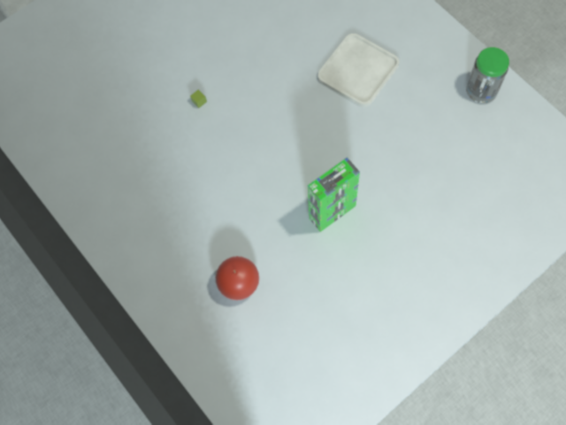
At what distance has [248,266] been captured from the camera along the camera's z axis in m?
1.292

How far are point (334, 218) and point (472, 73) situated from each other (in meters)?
0.399

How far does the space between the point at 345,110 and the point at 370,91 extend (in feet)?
0.219

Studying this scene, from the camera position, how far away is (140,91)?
59.61 inches

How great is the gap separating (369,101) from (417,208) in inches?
9.80

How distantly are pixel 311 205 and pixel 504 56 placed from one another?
0.478 meters

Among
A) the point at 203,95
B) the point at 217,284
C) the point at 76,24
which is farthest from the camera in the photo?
the point at 76,24

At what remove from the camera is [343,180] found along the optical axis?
1.239 m

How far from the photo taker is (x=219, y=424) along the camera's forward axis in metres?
1.260

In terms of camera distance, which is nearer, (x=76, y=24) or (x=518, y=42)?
(x=76, y=24)

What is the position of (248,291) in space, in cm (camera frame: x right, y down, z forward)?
(-6.1, 14.2, 129.1)

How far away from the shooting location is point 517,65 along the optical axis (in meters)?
2.337

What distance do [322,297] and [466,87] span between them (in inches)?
20.93

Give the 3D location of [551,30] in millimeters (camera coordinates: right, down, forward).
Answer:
(901, -610, 2379)

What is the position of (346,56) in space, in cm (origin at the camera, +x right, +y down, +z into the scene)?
(13.4, -33.1, 151.7)

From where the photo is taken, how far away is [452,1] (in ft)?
8.007

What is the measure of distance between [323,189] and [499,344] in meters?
1.033

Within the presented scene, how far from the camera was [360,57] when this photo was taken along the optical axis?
1515 mm

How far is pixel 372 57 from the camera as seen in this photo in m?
1.512

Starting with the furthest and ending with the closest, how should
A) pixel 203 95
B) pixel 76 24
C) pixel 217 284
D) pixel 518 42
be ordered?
pixel 518 42
pixel 76 24
pixel 203 95
pixel 217 284

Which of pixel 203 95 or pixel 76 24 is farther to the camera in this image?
pixel 76 24

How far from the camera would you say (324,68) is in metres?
1.502
